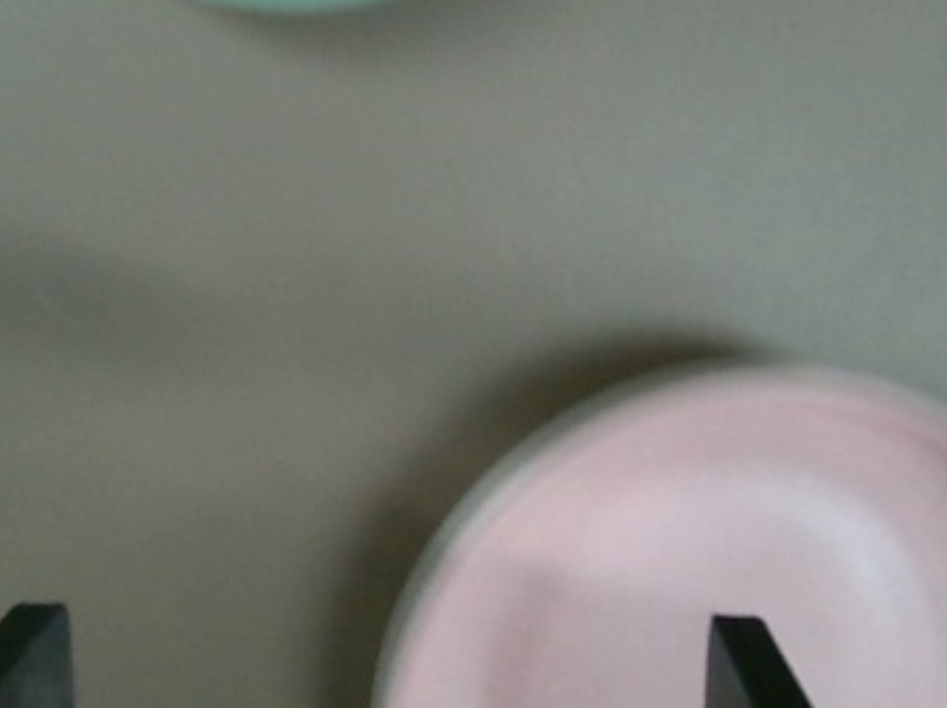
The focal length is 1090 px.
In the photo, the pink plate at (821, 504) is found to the right of the gripper.
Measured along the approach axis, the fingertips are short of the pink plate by 13.0 centimetres.
